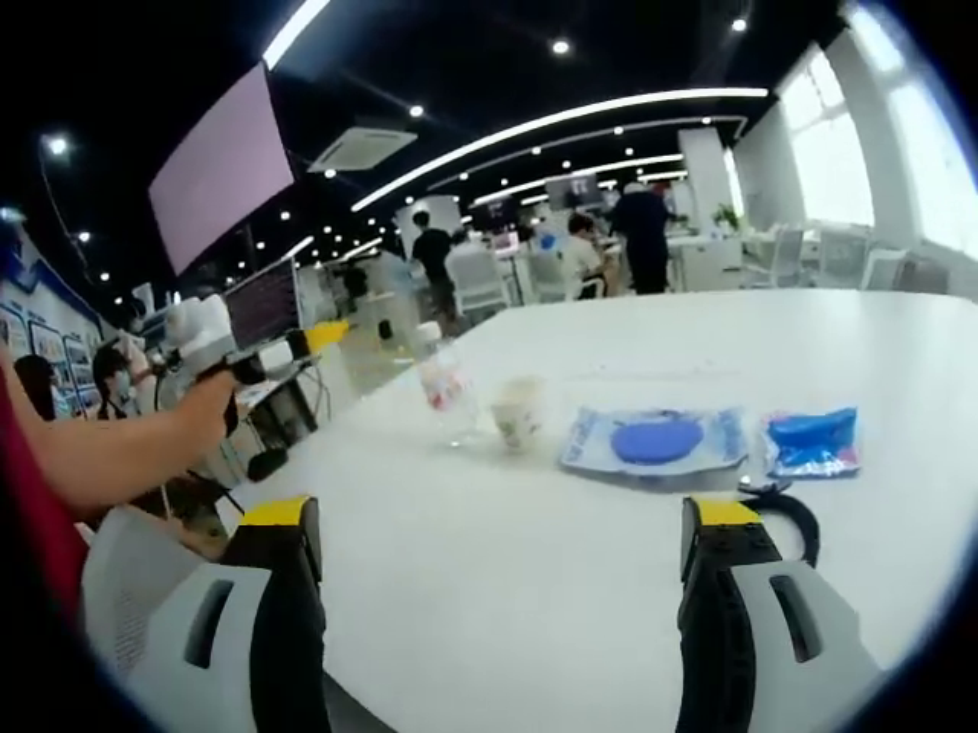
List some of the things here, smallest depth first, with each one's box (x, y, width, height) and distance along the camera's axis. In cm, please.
blue and white packet: [559, 408, 188, 70]; 26.8 cm
white paper cup: [491, 377, 51, 75]; 37.2 cm
clear plastic bottle: [416, 321, 62, 125]; 42.0 cm
large display screen: [225, 260, 76, 91]; 65.0 cm
green potted plant: [712, 205, 28, 29]; 237.3 cm
ceiling air conditioner: [309, 127, 108, 46]; 257.6 cm
white office chair: [529, 252, 76, 50]; 269.7 cm
white office chair: [445, 249, 65, 67]; 296.0 cm
large display screen: [546, 174, 58, 37]; 300.0 cm
large display screen: [469, 197, 49, 37]; 340.5 cm

